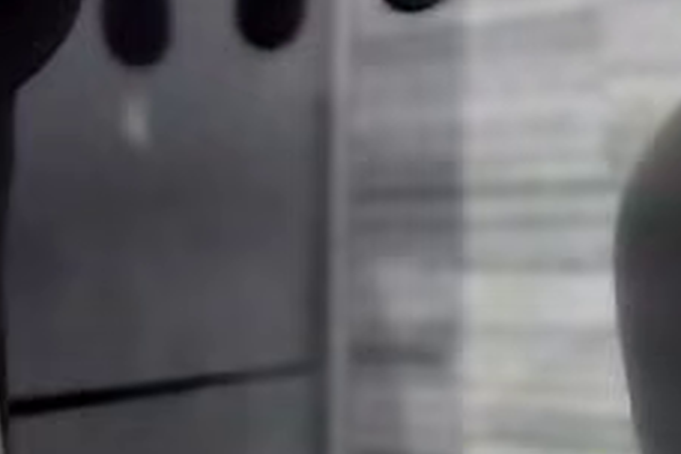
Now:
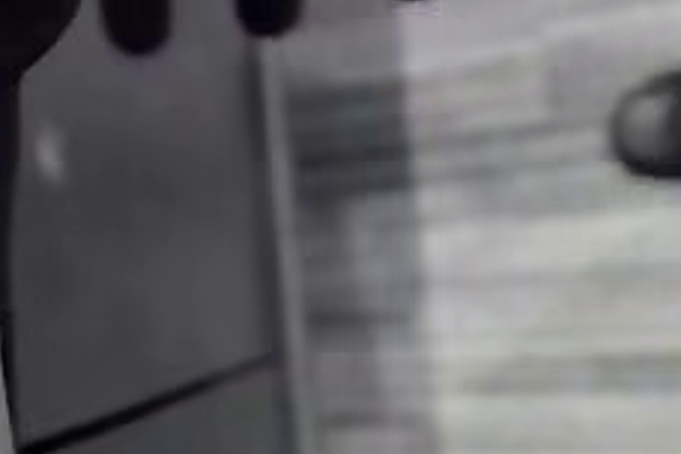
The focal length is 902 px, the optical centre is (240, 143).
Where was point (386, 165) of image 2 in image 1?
[437, 206]
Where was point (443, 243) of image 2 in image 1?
[487, 288]
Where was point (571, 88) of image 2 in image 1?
[632, 148]
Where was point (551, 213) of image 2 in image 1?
[599, 270]
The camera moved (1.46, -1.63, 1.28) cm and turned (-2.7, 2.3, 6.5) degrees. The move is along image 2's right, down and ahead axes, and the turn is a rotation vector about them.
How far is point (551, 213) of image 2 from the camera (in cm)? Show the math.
Same point in image 1: (599, 270)
Lens distortion: small
With the camera's turn undone = (599, 270) rotated by (2.7, -2.3, -6.5) degrees = (566, 187)
Parallax in y = 187 − 213 = -26 px
Pixels from centre = 187 − 143 = 44 px
Depth = (focal length × move down − pixels from centre × move ahead) ÷ parallax = (902 × (-1.63) − 44 × 1.28) ÷ (-26) = (-1470.26 − 56.32) ÷ (-26) = -1526.58 ÷ (-26) = 58.7 cm
